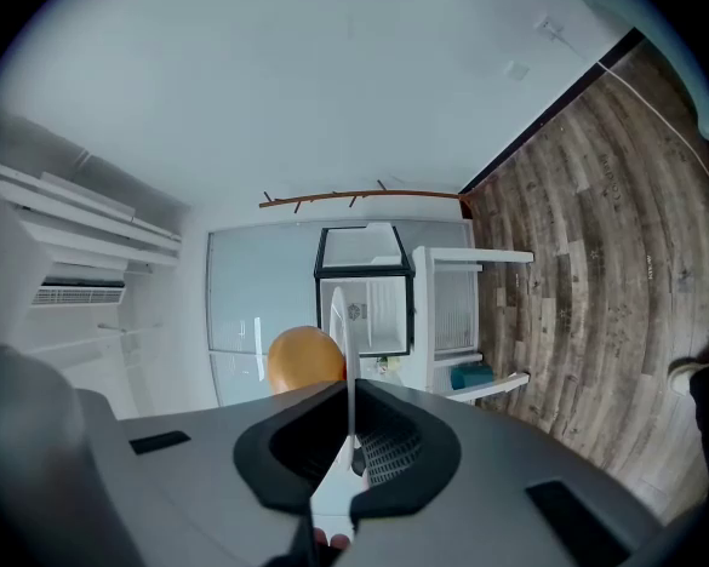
How far away does the spot at pixel <326, 179> sit from the point where this was shot? Measure in centimeters.
127 cm
Which has the lower depth value, the spot at pixel <369, 158> or the spot at pixel <444, 219>?
the spot at pixel <369, 158>
In this picture, how far from the camera is the spot at pixel <355, 187>? Measure in centimeters.
139 cm
How far away does the spot at pixel <199, 336> sit from the point where this was shot? Measure in centimeters.
130 cm
